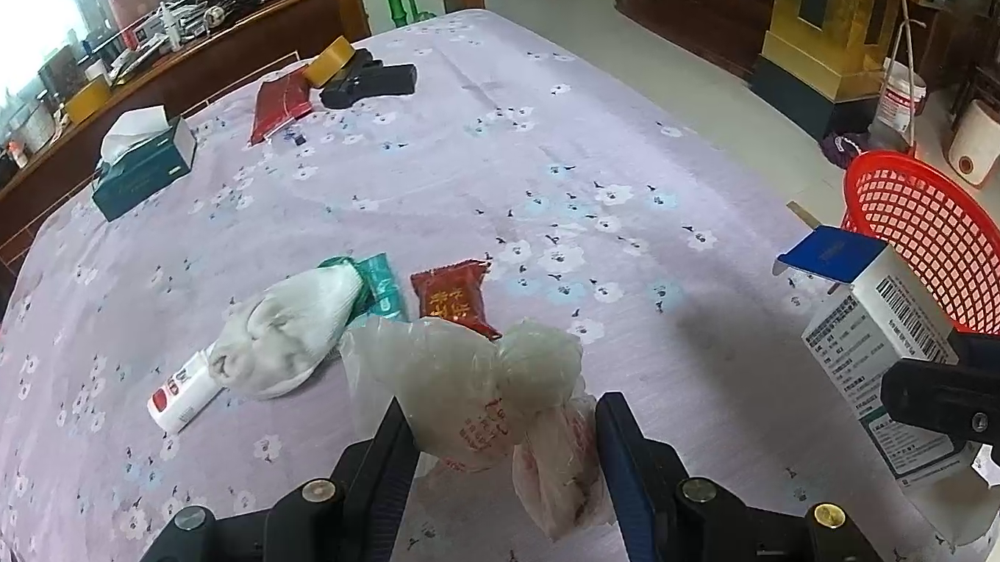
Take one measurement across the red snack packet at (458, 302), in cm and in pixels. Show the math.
Real span: about 3.5 cm
Edges: (420, 309), (482, 299)
Apparent span = sqrt((482 - 420)^2 + (309 - 299)^2) = 63 px
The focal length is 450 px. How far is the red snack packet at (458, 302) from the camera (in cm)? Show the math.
Depth = focal length * real span / apparent span = 450 * 3.5 / 63 = 25.0 cm
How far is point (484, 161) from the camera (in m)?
0.363
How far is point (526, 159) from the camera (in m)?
0.358
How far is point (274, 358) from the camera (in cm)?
21.0
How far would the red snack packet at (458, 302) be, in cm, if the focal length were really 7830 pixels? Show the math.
Depth = focal length * real span / apparent span = 7830 * 3.5 / 63 = 435.0 cm
